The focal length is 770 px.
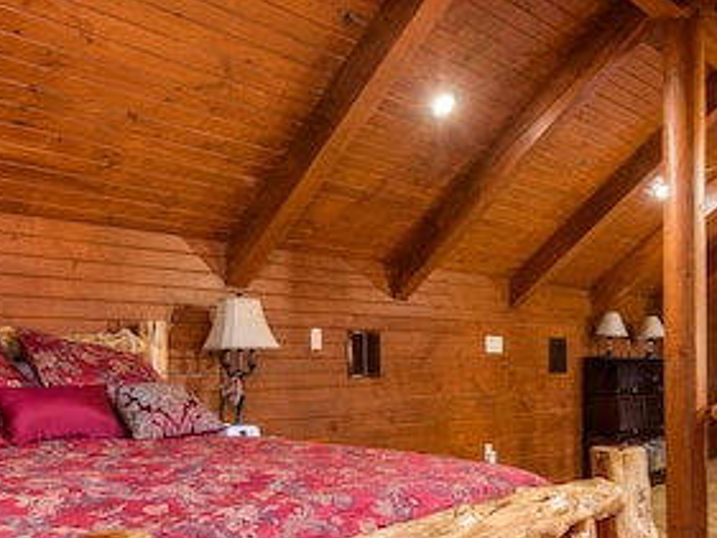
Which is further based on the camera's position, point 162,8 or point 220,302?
point 220,302

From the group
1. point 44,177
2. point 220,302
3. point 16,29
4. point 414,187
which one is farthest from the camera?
point 414,187

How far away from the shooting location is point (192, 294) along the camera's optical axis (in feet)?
13.2

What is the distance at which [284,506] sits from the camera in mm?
1497

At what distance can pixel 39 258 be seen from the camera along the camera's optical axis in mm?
3420

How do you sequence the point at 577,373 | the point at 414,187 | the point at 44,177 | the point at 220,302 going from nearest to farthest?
the point at 44,177
the point at 220,302
the point at 414,187
the point at 577,373

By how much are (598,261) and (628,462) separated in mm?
5158

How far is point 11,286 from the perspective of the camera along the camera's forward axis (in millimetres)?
3287

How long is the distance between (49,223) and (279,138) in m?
1.20

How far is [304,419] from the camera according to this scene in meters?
4.48

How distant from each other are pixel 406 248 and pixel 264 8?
86.2 inches

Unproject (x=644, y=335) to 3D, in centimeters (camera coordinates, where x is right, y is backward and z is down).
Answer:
(270, -763, 67)

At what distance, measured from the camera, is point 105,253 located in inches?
145

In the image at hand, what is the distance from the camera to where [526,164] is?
526 cm

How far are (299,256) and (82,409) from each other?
2212mm

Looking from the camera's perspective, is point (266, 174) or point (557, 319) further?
point (557, 319)

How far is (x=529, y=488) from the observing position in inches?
70.5

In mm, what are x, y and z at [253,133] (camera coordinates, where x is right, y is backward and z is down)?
(-525, -3825, -643)

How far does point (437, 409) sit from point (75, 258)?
2.87m

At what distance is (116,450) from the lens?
7.70 ft

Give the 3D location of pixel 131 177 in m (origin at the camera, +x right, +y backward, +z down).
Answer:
(-1.07, -3.60, -0.42)

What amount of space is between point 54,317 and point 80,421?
3.30 ft

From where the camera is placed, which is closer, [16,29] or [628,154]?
[16,29]
